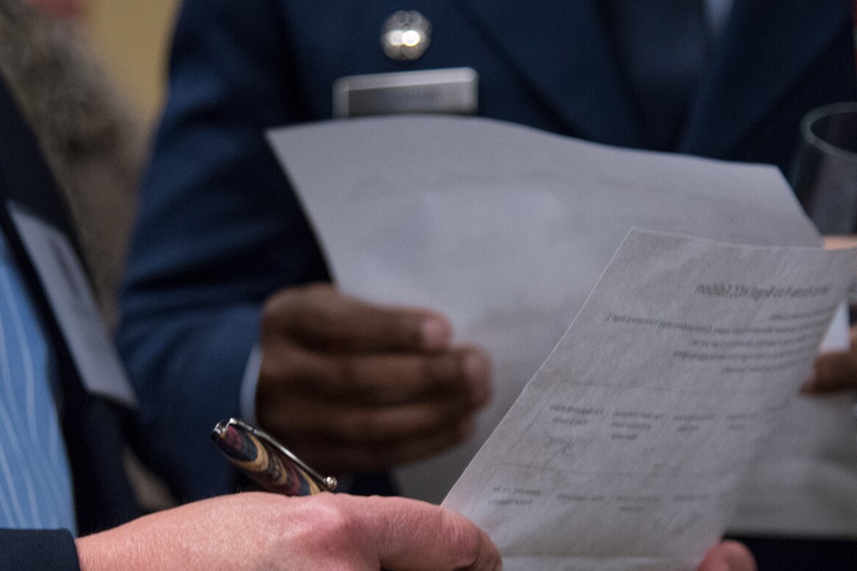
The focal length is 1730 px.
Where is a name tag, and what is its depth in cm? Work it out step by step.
Pixel: (74, 307)
Opposite edges: (13, 202), (124, 406)
Span in the image = √((124 − 13)² + (406 − 202)²) = 232 px
True span ≈ 9.4 cm
Distance = focal length × true span / span in the image = 1730 × 9.4 / 232 = 70.1 cm
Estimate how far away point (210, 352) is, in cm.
78.7
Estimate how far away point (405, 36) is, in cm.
79.8
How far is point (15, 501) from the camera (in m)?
0.603
